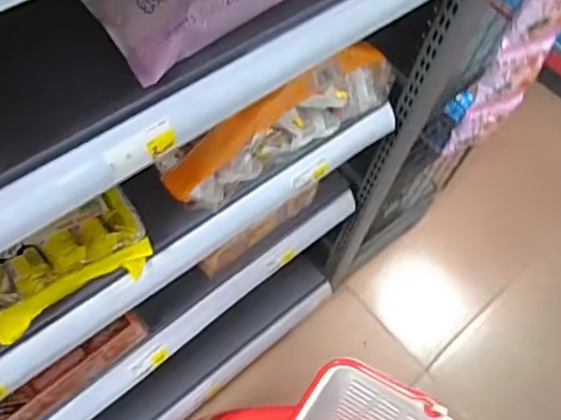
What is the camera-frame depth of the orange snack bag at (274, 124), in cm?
70.6
